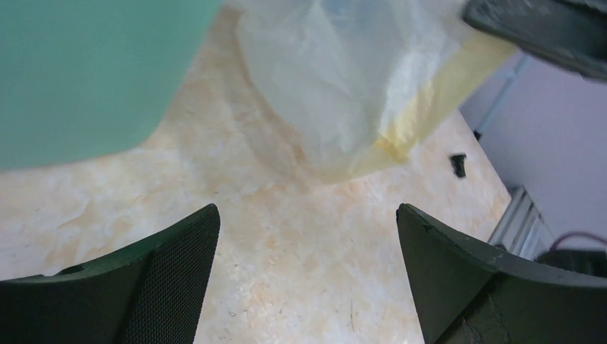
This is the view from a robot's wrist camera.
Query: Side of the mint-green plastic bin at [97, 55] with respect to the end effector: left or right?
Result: left
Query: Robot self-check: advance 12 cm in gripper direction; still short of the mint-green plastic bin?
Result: no
